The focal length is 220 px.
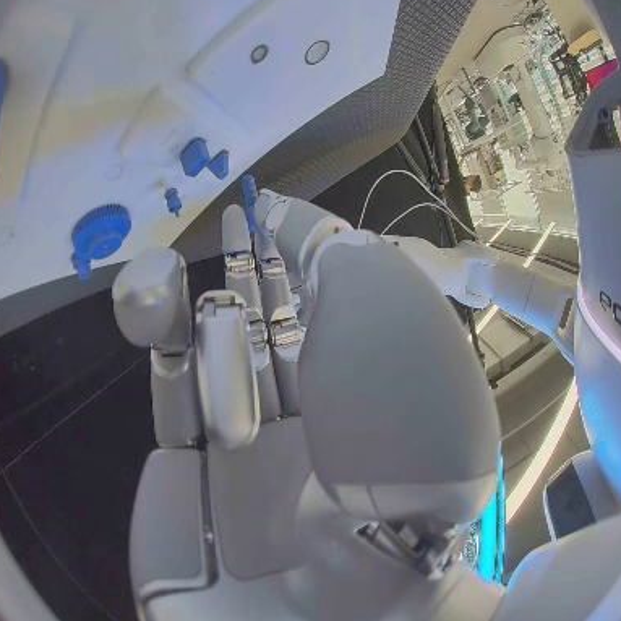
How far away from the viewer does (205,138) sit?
0.151 meters

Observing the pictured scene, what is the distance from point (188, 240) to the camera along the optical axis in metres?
0.357

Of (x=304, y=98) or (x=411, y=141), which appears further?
(x=411, y=141)

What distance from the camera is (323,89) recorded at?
0.178 m

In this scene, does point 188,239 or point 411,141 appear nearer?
point 188,239

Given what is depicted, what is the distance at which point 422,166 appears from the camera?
60.8 cm

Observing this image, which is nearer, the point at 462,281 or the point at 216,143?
the point at 216,143

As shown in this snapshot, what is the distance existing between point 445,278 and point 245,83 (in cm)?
40.1

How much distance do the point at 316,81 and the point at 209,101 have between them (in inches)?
4.06

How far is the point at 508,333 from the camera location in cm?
305.3

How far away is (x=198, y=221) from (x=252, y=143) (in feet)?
0.523

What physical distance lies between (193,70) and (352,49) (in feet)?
0.451

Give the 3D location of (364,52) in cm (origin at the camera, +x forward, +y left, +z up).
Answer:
(14.6, -4.9, 19.5)

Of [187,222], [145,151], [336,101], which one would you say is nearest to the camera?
[145,151]

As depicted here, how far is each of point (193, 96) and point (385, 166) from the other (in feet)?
2.232

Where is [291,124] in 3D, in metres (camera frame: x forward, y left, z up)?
(0.215, 0.024, 0.171)

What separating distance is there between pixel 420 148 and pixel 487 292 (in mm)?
492

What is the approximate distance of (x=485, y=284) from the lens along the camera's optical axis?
1.199ft

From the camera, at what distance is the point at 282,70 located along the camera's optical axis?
0.418 feet

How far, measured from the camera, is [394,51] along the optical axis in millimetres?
158

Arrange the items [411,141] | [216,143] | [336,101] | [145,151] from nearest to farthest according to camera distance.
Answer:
[145,151] < [216,143] < [336,101] < [411,141]

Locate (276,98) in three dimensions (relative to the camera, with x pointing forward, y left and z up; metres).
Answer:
(0.158, 0.032, 0.151)

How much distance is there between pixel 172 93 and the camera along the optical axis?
9.4cm
